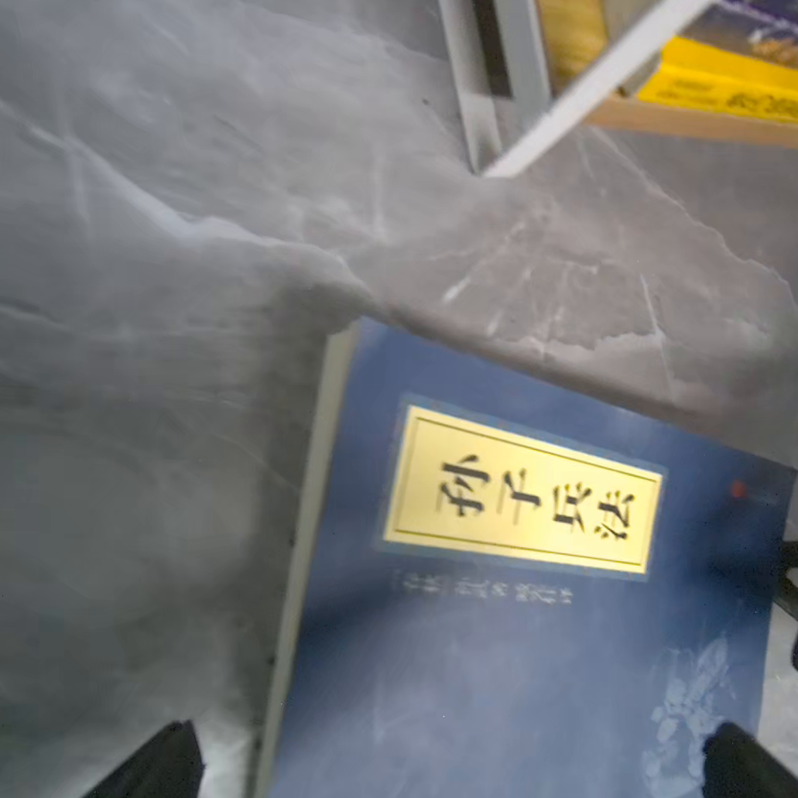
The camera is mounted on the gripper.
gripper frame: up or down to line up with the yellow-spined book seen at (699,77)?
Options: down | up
up
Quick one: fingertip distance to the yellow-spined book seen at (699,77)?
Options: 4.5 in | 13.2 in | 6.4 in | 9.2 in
6.4 in
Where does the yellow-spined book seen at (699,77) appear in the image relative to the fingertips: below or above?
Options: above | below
above
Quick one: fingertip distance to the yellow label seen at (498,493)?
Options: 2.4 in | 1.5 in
2.4 in
